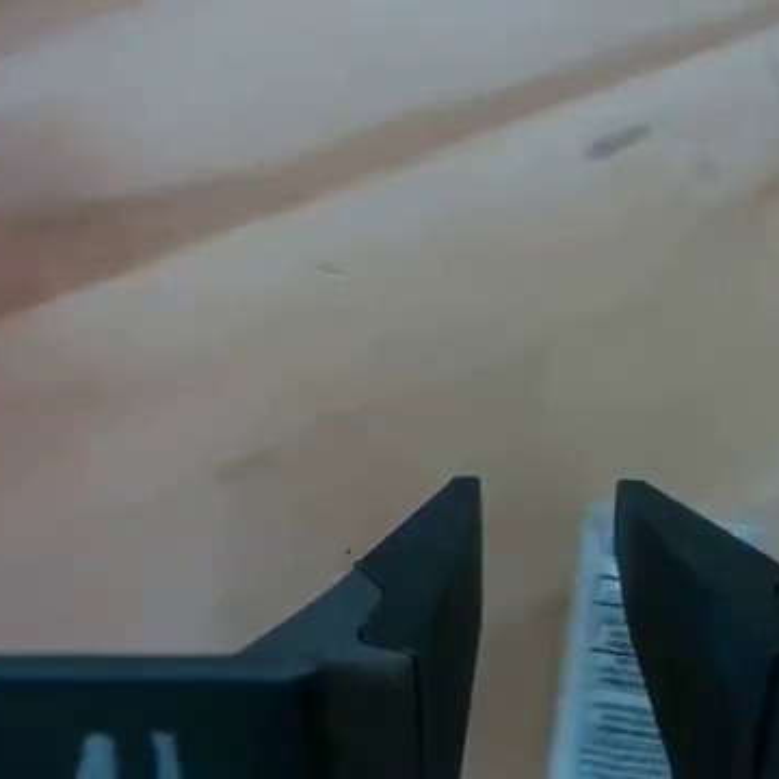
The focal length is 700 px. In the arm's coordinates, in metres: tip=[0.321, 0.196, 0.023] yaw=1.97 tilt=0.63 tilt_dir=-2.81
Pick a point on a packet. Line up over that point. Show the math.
Packet: at (602, 648)
Spot straight below the gripper: (547, 528)
Offset right in the image ≈ 0.009 m
Offset up in the image ≈ -0.021 m
Image right, in the arm's axes = (cos(yaw), sin(yaw)) = (cos(1.97), sin(1.97)) = (-0.389, 0.921)
Image up, in the arm's axes = (-sin(yaw), cos(yaw)) = (-0.921, -0.389)
Move = offset right * image right + offset up * image up = 0.009 * (-0.389, 0.921) + (-0.021) * (-0.921, -0.389) = (0.016, 0.016) m
New position = tip + move = (0.321, 0.196) + (0.016, 0.016) = (0.337, 0.212) m
Distance to move = sqrt(0.016^2 + 0.016^2) = 0.023 m
Lined up to begin with (within 0.02 m)? 0.023 >= 0.02, so no
